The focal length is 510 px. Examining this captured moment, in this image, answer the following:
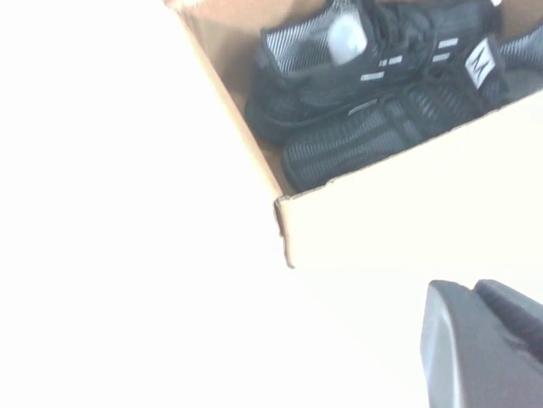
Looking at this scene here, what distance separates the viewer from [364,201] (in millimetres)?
361

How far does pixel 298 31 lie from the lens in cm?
47.1

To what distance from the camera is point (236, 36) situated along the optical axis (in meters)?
0.470

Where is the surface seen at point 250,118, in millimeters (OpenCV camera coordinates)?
(-17, -89, 492)

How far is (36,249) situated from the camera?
0.474m

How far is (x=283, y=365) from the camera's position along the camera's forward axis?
1.329 feet

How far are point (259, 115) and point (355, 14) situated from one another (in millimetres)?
121

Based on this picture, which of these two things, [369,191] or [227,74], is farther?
[227,74]

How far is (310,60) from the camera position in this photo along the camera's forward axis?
0.490m

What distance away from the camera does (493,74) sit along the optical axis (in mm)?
368

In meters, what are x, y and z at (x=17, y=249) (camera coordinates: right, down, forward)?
(-0.231, 0.035, 0.476)

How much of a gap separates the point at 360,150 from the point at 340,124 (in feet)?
0.110

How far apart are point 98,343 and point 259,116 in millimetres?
244

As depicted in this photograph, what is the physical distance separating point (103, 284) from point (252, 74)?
240 millimetres

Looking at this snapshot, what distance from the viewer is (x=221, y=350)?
0.415 metres

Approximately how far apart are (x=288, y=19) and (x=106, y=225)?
0.254 metres

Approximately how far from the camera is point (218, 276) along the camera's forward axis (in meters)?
0.443

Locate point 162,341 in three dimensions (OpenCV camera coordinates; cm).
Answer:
(-8.7, 10.7, 42.4)

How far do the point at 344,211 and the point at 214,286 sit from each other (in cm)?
14.2
